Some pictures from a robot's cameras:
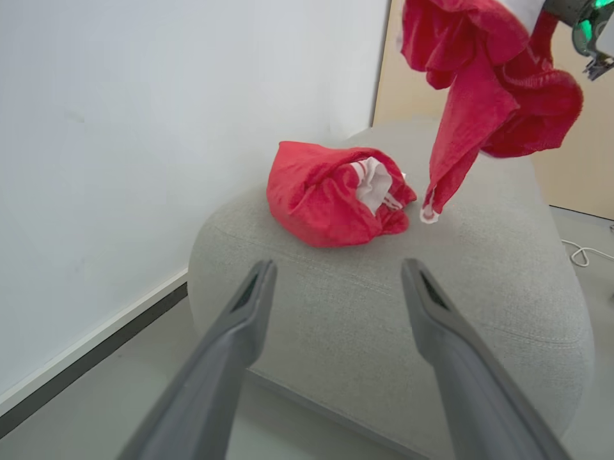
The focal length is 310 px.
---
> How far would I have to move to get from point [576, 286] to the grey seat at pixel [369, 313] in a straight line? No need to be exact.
0.28 m.
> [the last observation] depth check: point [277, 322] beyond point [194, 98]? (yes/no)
No.
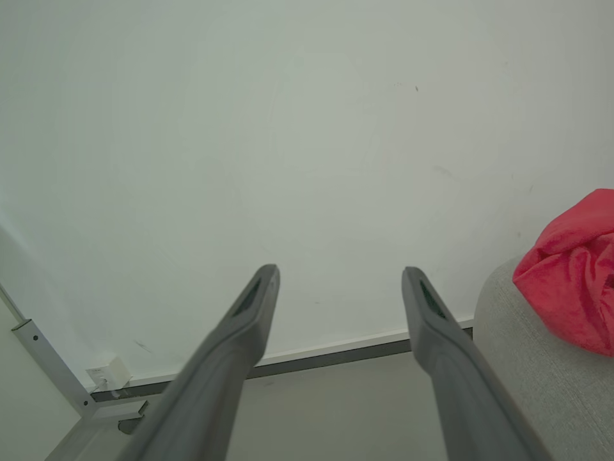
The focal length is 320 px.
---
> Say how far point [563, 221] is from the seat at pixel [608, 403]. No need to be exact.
0.17 m.
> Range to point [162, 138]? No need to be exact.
0.71 m.
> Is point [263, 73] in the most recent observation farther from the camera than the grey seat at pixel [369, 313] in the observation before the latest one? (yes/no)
Yes.
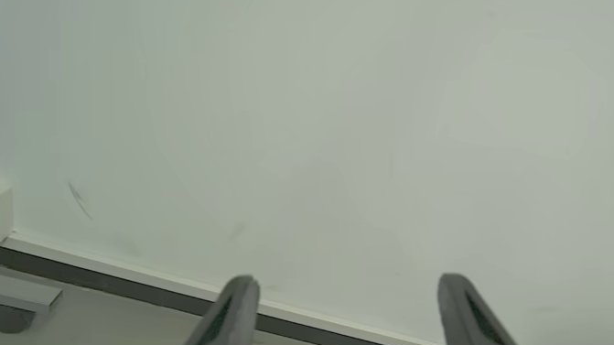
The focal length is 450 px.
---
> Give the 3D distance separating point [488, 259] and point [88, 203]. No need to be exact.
0.67 m.
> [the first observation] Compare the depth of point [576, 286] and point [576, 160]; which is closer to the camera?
Point [576, 286].
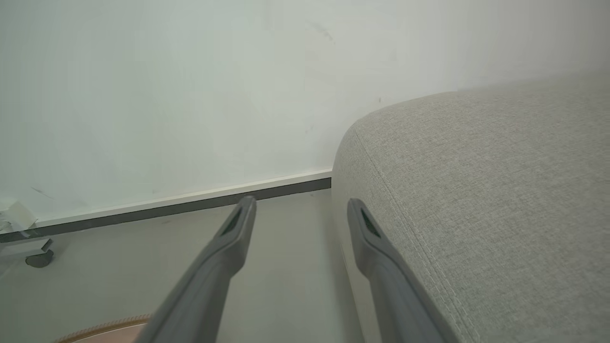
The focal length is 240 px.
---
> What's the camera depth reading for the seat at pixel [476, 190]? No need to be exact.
0.19 m.
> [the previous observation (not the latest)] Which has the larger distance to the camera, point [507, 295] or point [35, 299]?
Point [507, 295].
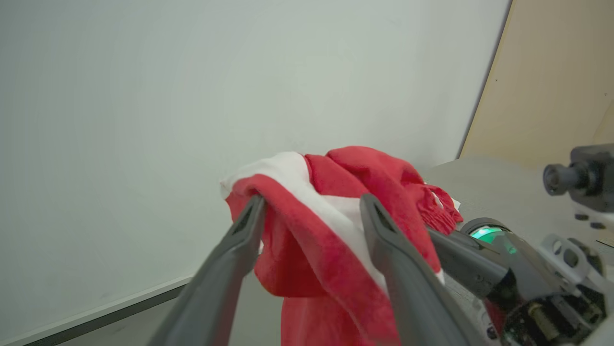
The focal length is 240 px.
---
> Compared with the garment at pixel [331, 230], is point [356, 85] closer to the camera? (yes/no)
No.
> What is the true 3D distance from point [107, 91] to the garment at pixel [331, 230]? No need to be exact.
0.56 m.
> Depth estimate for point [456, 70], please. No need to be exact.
1.20 m.
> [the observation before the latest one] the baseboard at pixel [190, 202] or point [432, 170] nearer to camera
Point [432, 170].
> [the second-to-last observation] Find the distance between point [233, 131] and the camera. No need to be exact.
0.61 m.
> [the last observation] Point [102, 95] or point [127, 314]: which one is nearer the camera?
Point [102, 95].
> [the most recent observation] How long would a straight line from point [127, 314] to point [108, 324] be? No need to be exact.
0.06 m.
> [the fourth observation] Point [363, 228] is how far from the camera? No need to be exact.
0.09 m.
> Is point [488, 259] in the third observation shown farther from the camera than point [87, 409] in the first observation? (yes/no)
Yes.
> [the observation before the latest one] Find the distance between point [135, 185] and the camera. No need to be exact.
0.69 m.
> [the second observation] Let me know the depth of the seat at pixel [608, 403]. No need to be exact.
0.20 m.
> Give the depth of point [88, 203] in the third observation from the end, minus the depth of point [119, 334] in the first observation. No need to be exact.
0.11 m.
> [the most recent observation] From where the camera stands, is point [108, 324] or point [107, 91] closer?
Point [107, 91].
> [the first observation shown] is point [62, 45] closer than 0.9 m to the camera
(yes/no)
Yes.
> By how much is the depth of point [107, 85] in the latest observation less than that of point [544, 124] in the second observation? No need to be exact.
0.11 m.
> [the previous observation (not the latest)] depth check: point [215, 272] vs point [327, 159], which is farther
Point [327, 159].
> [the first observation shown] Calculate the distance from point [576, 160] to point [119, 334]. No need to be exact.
1.72 m.
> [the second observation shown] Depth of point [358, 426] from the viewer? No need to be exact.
0.63 m.
